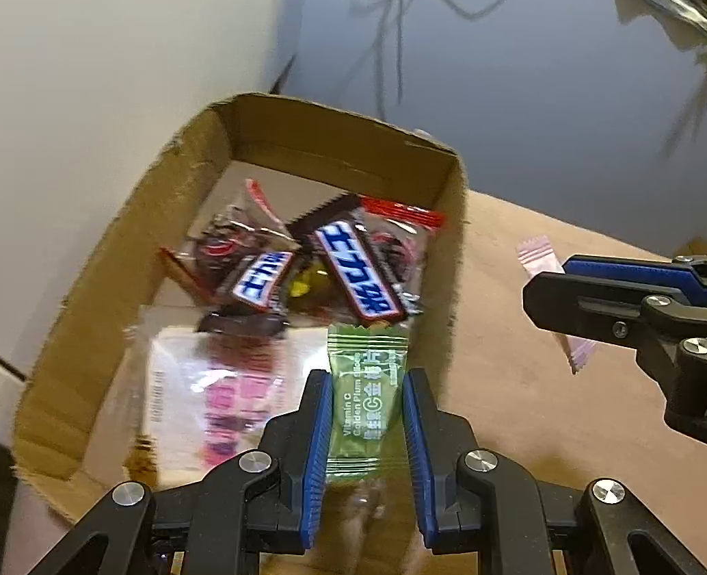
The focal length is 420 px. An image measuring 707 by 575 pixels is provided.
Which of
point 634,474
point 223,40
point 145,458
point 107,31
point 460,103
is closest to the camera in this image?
point 145,458

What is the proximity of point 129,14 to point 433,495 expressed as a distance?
0.276 metres

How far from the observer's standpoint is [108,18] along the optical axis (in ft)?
0.557

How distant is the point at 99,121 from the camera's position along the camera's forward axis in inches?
8.00

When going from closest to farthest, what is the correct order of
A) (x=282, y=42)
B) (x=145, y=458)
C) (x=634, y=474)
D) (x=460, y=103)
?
(x=145, y=458)
(x=634, y=474)
(x=282, y=42)
(x=460, y=103)

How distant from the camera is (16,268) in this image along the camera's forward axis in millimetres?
162

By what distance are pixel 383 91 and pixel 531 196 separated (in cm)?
35.9

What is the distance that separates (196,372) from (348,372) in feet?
0.282

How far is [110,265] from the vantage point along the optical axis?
18.5 centimetres

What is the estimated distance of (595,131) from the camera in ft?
2.014

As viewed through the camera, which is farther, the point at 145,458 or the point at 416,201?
the point at 416,201

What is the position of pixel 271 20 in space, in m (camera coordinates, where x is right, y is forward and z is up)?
(-0.105, 0.443, 0.330)

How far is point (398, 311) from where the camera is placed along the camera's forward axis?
8.08 inches

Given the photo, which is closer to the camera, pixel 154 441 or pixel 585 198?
pixel 154 441

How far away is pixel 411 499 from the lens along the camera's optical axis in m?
0.153

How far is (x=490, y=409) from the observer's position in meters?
0.230

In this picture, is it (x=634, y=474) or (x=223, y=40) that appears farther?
(x=223, y=40)

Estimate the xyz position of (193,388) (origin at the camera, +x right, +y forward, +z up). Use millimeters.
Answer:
(-69, 169, -44)

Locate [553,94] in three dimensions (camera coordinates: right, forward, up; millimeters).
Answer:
(326, 582, 314)

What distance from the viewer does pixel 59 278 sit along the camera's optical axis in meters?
0.203

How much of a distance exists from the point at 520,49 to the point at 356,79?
0.273 m

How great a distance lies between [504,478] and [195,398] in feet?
0.446

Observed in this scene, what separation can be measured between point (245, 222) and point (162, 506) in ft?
0.572
